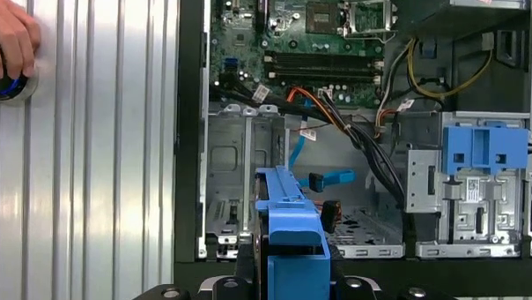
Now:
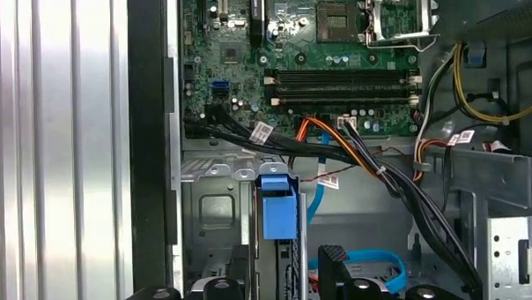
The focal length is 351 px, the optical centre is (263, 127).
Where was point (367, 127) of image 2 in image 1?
[341, 99]
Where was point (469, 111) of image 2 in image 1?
[417, 88]
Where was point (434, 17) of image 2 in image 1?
[394, 17]
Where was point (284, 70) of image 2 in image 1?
[280, 52]
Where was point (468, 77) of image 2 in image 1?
[421, 65]
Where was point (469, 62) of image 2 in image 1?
[423, 53]
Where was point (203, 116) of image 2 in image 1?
[217, 83]
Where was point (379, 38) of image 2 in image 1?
[353, 31]
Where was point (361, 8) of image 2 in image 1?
[341, 8]
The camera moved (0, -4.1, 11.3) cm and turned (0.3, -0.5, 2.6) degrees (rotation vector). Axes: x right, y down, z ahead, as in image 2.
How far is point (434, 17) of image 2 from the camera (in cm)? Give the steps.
In image 1: (394, 17)
Lens distortion: small
Without the rotation = (394, 17) rotated by (-0.3, 0.5, -2.6) degrees = (392, 13)
Shift in x = 392 - 434 = -42 px
Pixels from centre = 392 - 263 = 129 px
Depth = (focal length * move right - pixels from centre * move ahead) / shift = (351 * 0 - 129 * 11.3) / (-42) = (0 - 1457.7) / (-42) = -1457.7 / (-42) = 34.7 cm
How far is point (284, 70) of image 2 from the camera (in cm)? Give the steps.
In image 1: (280, 52)
Lens distortion: small
Without the rotation = (280, 52) rotated by (-0.3, 0.5, -2.6) degrees = (280, 53)
Shift in y = 53 - 70 = -17 px
Pixels from centre = 53 - 127 = -74 px
Depth = (focal length * move down - pixels from centre * move ahead) / shift = (351 * (-4.1) - (-74) * 11.3) / (-17) = (-1439.1 - (-836.2)) / (-17) = -602.9 / (-17) = 35.5 cm
